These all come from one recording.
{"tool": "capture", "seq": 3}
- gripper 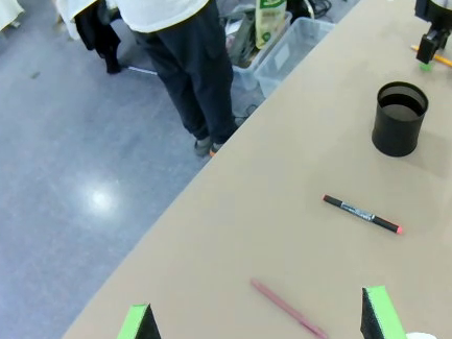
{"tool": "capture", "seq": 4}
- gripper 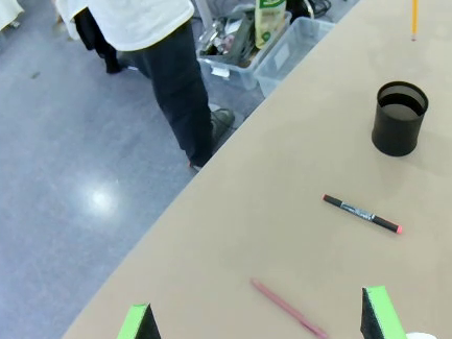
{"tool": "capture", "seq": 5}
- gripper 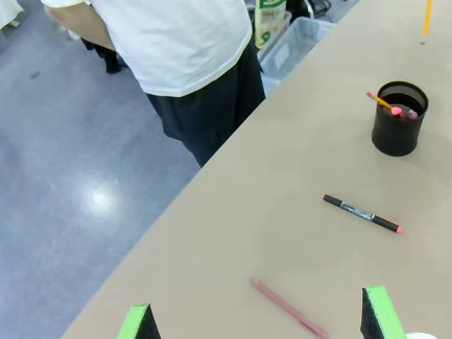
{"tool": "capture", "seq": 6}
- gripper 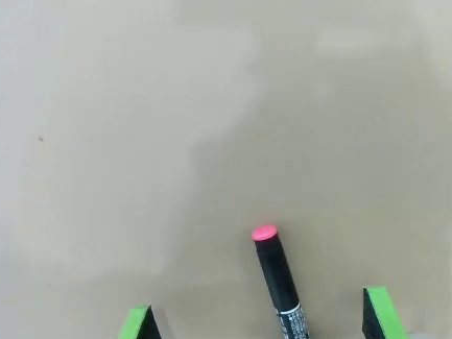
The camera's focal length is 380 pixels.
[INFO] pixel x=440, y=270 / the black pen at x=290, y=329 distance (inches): 2.7
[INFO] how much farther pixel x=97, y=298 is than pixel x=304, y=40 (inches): 1.5
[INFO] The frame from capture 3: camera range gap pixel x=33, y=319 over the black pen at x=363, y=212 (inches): 41.6
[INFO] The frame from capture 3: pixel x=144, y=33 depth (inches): 49.8
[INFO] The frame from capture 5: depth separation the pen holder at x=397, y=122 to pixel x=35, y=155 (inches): 65.6
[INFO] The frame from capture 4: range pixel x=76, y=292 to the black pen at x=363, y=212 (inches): 59.5
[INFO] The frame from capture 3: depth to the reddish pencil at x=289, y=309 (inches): 20.1
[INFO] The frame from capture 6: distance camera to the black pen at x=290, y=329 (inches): 5.5
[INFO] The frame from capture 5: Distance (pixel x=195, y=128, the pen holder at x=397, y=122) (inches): 24.5
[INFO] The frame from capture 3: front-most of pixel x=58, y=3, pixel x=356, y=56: pixel x=356, y=56
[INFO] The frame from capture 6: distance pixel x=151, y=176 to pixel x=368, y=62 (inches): 3.4
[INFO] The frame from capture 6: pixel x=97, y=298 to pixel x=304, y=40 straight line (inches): 5.4
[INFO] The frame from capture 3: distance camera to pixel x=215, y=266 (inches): 22.6
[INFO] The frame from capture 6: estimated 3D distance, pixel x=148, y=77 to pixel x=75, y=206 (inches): 2.4
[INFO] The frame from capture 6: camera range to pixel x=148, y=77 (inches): 5.1
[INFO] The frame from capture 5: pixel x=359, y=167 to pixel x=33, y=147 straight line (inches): 86.7
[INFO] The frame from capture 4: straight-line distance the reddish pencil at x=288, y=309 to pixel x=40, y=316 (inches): 62.1
